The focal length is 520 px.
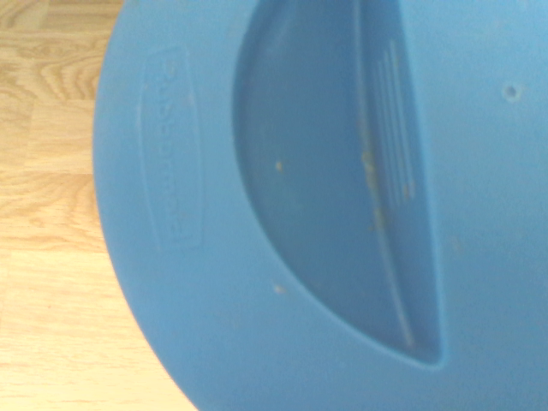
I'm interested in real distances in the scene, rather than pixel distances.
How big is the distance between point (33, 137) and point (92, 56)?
6.6cm

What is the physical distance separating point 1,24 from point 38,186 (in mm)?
119

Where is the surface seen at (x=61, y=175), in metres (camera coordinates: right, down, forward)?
(-0.137, -0.016, 0.335)

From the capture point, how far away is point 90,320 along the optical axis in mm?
317

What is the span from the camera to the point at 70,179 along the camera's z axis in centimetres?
33.4

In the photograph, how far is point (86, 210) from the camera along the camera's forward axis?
1.084 feet

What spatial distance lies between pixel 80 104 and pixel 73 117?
10 mm

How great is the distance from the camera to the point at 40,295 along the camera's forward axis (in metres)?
0.32

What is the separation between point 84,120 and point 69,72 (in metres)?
0.04

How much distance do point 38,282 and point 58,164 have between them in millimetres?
75

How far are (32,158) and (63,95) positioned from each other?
0.05 m

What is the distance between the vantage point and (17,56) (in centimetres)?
35.2

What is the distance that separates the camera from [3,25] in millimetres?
357

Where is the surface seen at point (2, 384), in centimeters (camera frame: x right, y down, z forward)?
(-16.1, 10.9, 31.0)

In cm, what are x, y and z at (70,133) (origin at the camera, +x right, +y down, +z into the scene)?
(-13.3, -4.4, 34.1)

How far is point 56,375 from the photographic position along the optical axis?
31.1 centimetres

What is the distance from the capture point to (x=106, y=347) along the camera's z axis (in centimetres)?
31.4

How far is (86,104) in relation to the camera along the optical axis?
1.131 ft
